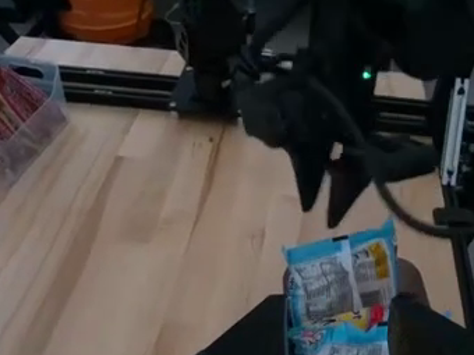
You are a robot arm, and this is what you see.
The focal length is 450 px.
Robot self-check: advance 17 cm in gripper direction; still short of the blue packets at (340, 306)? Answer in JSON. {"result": true}
